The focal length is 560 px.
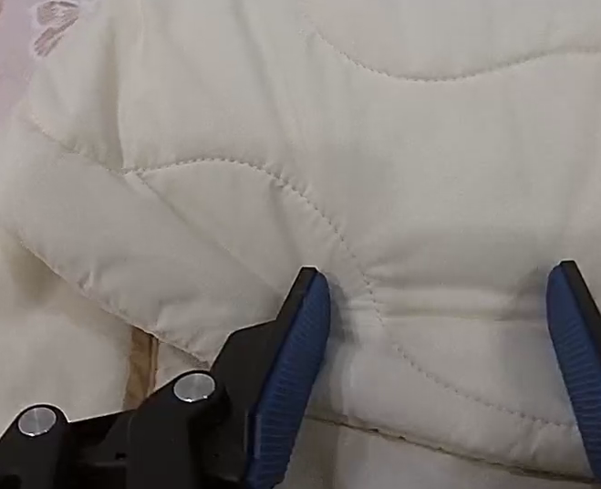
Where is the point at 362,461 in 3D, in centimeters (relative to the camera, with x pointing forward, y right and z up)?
(10.4, 1.0, -4.2)

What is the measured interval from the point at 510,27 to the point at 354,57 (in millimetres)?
40

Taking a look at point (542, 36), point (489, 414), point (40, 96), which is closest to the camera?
point (489, 414)

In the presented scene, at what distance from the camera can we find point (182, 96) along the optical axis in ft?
0.450

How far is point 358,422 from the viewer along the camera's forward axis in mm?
108

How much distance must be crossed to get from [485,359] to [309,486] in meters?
0.043

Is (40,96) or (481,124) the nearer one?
(481,124)

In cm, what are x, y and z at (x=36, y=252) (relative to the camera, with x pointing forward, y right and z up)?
(12.6, -6.5, -0.5)

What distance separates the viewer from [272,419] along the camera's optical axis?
3.25 inches

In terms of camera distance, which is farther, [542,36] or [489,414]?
[542,36]

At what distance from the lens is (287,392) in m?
0.090

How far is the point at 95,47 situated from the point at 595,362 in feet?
0.476

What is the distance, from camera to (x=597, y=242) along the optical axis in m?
0.108

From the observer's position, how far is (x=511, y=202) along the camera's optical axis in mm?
114

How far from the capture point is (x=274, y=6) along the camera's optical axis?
0.471ft

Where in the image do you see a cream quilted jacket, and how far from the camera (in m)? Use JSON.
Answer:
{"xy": [482, 87], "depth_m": 0.123}

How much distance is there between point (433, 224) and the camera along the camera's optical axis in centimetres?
11.7

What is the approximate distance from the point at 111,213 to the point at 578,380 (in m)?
0.104
